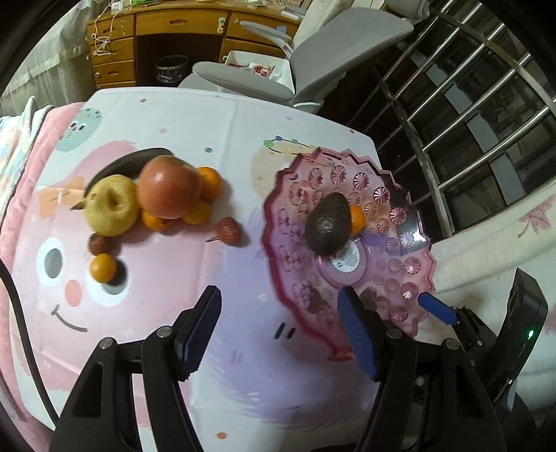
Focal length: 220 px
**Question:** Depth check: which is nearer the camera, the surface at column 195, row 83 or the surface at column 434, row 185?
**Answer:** the surface at column 434, row 185

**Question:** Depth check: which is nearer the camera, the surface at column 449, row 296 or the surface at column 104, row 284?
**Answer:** the surface at column 104, row 284

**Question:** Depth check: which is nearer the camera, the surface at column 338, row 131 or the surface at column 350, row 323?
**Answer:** the surface at column 350, row 323

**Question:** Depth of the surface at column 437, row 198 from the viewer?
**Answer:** 15.0 inches

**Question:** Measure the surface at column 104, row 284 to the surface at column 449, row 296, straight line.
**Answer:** 18.8 inches

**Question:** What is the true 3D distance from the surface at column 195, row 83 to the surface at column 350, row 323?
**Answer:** 34.4 inches

